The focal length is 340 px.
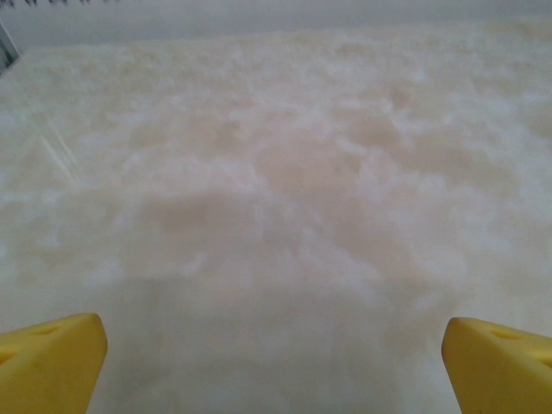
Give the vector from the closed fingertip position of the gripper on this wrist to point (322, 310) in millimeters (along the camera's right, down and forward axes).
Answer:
(24, 14, 68)

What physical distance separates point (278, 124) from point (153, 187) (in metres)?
0.106

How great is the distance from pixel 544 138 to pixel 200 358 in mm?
271

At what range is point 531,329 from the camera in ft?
0.495

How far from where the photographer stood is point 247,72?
12.82 inches

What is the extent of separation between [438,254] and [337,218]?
0.187ft

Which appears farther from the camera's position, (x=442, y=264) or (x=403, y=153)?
(x=403, y=153)

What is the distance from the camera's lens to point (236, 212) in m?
0.206

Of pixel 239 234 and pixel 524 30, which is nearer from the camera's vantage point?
pixel 239 234

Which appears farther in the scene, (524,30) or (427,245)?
(524,30)

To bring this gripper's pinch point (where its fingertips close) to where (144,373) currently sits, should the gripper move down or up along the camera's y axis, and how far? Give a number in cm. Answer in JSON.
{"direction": "down", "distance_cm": 3.7}

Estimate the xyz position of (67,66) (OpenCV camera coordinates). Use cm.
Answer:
(-21.4, -15.1, 35.5)

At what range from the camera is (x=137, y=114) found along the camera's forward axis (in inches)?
11.25

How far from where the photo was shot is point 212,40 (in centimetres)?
38.4

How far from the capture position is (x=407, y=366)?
0.470 feet

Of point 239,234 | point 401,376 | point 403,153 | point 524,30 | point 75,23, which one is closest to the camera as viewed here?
point 401,376

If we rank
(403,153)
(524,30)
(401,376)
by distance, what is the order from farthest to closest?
(524,30) → (403,153) → (401,376)

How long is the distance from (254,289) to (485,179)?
0.162 meters

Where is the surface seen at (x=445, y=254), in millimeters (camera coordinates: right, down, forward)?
(93, 23, 180)

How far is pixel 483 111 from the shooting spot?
26.5 cm

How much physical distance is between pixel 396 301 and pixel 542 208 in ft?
0.375

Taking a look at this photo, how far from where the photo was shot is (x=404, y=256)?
180 millimetres

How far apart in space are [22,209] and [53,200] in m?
0.018

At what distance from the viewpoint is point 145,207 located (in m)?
0.213

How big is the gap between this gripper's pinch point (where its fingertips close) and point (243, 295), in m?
0.077

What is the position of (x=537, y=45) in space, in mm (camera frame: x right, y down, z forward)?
(267, -165, 336)

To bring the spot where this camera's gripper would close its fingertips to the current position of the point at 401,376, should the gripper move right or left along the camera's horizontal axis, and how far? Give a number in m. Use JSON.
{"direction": "right", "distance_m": 0.054}
